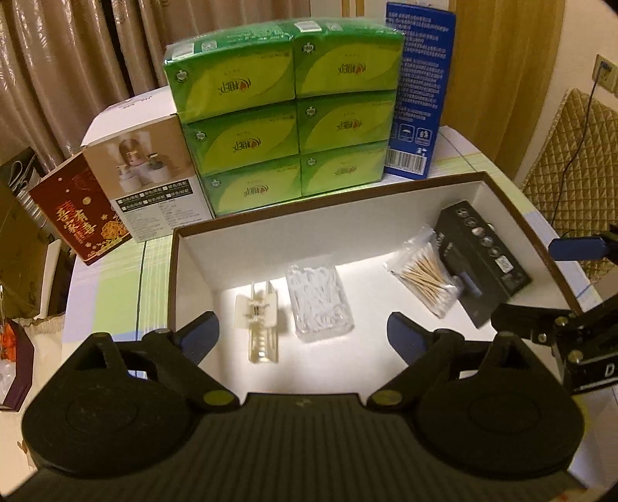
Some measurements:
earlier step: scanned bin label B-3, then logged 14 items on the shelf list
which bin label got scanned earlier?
B-3
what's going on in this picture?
a black robot gripper is over a white bin with a few small items in it, on a table with green tissue packs and boxes behind.
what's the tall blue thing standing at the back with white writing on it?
a blue printed box
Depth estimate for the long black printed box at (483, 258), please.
251 mm.
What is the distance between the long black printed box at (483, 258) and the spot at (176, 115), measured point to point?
356 mm.
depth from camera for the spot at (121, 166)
289 mm.
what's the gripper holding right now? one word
nothing
